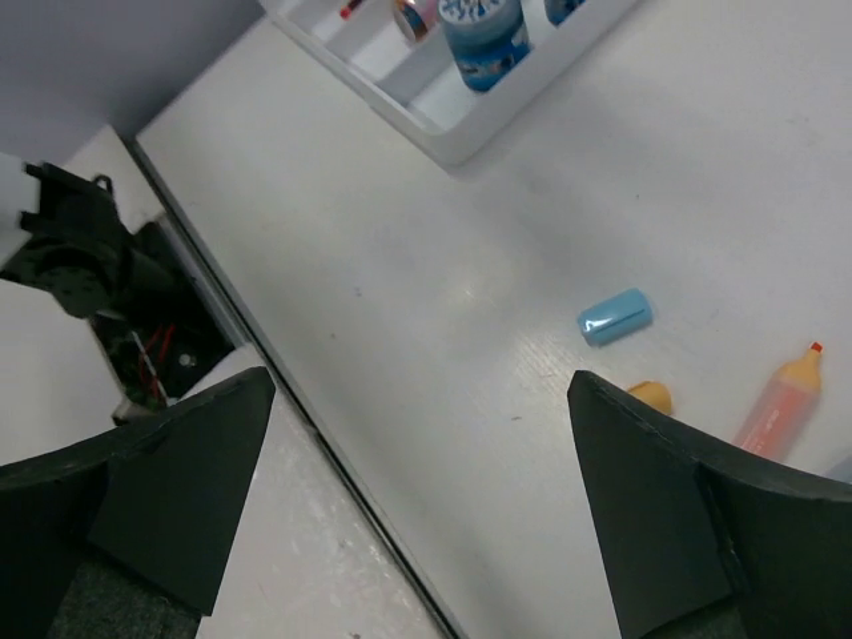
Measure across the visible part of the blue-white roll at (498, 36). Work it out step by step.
Actual size ≈ 6.2 cm
Edge pixels: (450, 48), (527, 30)
Size in pixels = √((527 - 450)² + (48 - 30)²) = 79 px
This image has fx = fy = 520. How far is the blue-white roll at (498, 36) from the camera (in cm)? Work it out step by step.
Depth = focal length · actual size / size in pixels = 520 · 6.2 / 79 = 40.8 cm
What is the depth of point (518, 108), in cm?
42.4
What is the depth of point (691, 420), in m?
0.306
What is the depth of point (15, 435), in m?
0.493
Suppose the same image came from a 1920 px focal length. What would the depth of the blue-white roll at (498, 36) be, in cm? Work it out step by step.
Depth = focal length · actual size / size in pixels = 1920 · 6.2 / 79 = 150.7 cm
